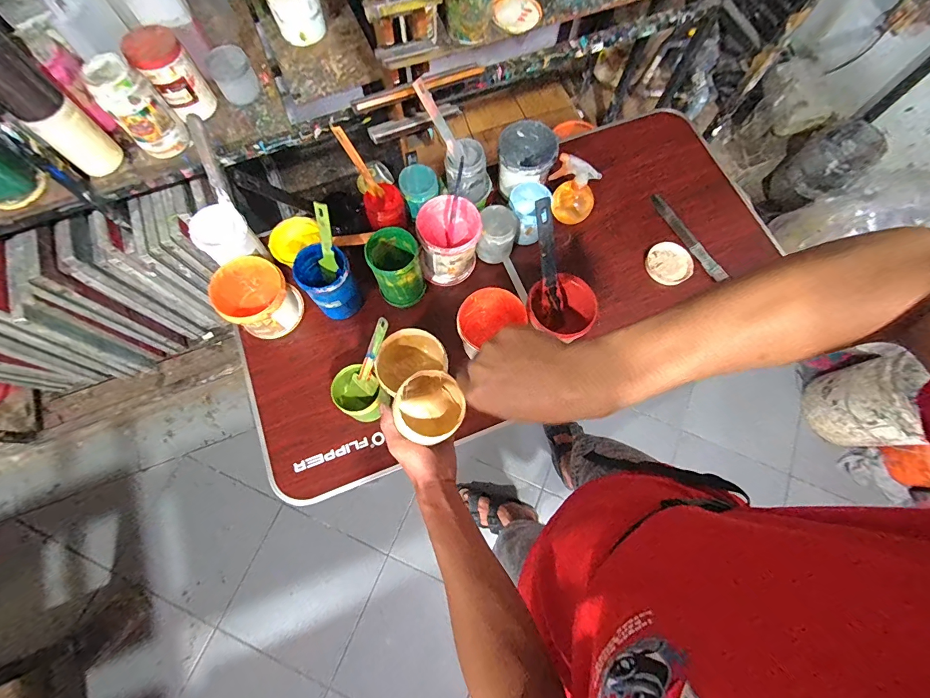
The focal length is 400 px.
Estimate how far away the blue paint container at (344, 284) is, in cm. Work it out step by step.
Edges: (304, 248), (353, 315)
Actual size ≈ 17.2 cm
Apparent size = √((353 − 304)² + (315 − 248)²) = 83 px
Depth = focal length × actual size ÷ apparent size = 400 × 17.2 ÷ 83 = 82.9 cm
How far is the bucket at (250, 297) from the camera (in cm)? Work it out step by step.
Edges: (224, 264), (287, 334)
Actual size ≈ 19.0 cm
Apparent size = √((287 − 224)² + (334 − 264)²) = 94 px
Depth = focal length × actual size ÷ apparent size = 400 × 19.0 ÷ 94 = 80.9 cm
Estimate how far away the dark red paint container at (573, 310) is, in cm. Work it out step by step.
Edges: (526, 306), (598, 306)
Actual size ≈ 14.1 cm
Apparent size = 598 − 526 = 72 px
Depth = focal length × actual size ÷ apparent size = 400 × 14.1 ÷ 72 = 78.3 cm
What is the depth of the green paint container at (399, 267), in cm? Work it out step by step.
Edges: (381, 228), (416, 304)
Actual size ≈ 17.0 cm
Apparent size = √((416 − 381)² + (304 − 228)²) = 84 px
Depth = focal length × actual size ÷ apparent size = 400 × 17.0 ÷ 84 = 81.0 cm
